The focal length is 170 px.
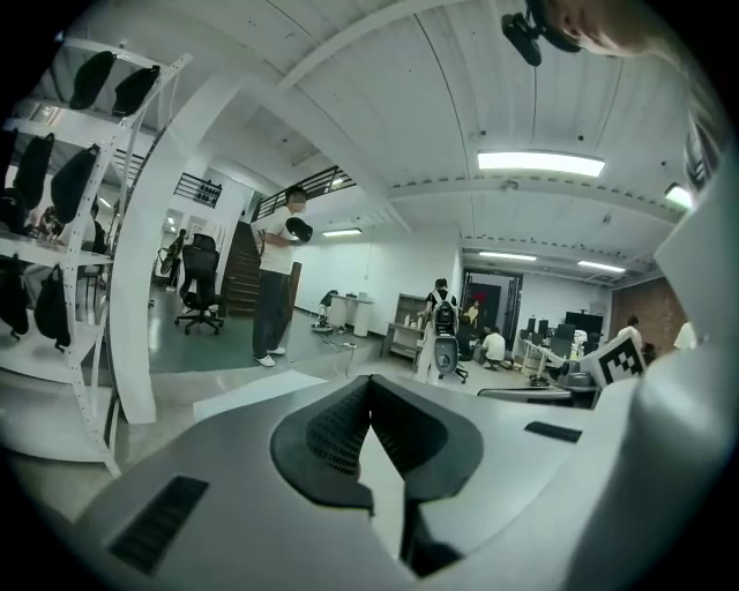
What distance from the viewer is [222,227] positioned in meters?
2.43

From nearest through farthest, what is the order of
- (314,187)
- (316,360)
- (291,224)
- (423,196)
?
(291,224), (316,360), (423,196), (314,187)

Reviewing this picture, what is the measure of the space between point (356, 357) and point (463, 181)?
291.6 centimetres

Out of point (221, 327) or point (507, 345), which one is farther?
point (507, 345)

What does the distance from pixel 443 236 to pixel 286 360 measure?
3.37 meters

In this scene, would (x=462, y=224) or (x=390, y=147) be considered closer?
(x=390, y=147)

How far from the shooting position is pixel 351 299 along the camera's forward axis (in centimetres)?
376.0

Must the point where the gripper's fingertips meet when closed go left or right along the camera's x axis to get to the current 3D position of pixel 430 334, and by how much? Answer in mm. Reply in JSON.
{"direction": "right", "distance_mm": 778}

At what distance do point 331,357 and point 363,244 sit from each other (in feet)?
9.68

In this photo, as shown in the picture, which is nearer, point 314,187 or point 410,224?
point 410,224

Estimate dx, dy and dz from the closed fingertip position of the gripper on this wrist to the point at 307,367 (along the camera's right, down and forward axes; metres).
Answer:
(-0.669, 0.792, 1.676)

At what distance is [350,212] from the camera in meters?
3.34

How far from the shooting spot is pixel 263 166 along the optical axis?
541.3 cm

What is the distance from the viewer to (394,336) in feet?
11.02

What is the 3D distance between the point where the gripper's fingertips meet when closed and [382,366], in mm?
2936

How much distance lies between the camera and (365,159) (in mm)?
1956

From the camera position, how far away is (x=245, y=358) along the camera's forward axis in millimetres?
1444

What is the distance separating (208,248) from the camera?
4.905 ft

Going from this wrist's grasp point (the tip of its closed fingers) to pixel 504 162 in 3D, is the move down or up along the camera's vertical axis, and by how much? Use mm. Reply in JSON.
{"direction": "up", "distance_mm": 1169}

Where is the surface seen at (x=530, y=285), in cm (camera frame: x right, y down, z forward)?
(459.7, -15.9, 387.8)

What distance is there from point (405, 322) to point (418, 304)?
0.43m

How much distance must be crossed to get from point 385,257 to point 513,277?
3.98 metres

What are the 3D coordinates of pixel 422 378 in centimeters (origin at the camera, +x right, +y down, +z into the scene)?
(71.6, 114.5, 210.7)

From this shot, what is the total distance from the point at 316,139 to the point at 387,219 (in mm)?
2431

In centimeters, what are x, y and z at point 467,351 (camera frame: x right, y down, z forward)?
(174.3, 105.8, 273.6)

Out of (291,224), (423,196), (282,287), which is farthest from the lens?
(423,196)

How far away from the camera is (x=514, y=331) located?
4.04m
